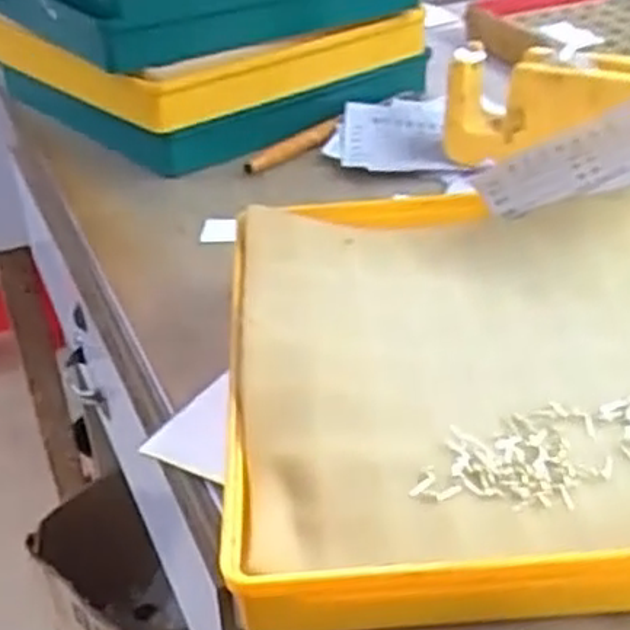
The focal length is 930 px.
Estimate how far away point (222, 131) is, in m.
0.763
